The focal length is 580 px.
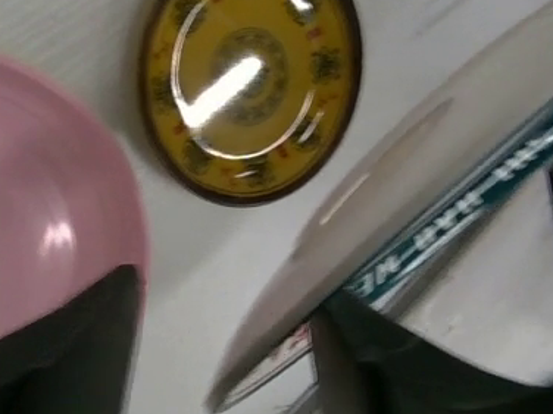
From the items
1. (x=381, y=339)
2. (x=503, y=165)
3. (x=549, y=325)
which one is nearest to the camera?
(x=381, y=339)

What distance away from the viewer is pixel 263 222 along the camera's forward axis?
0.37 m

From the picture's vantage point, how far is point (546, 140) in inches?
8.22

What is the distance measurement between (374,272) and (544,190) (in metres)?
0.42

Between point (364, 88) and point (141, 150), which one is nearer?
point (141, 150)

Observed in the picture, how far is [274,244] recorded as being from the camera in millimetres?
379

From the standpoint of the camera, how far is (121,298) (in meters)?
0.13

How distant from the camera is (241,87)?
12.86 inches

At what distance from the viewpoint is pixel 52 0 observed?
0.26 meters

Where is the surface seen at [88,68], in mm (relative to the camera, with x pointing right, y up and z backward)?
(-91, 67, -274)

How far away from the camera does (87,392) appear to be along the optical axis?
100 millimetres

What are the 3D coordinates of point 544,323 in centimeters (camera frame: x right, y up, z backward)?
(29.6, -13.0, -65.1)

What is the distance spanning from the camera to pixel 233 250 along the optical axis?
14.18 inches

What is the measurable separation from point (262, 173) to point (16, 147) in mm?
143

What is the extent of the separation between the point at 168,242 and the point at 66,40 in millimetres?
124

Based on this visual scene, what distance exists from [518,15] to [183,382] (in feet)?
1.25

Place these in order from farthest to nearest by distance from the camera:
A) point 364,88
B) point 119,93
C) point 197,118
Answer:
point 364,88 → point 197,118 → point 119,93

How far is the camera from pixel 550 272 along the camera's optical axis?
62.5 cm

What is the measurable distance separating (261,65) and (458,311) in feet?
1.06

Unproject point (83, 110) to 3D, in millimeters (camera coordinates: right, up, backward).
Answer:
(-86, 43, -251)

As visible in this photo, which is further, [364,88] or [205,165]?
[364,88]

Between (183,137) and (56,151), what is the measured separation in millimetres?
71

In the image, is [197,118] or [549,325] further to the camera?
[549,325]
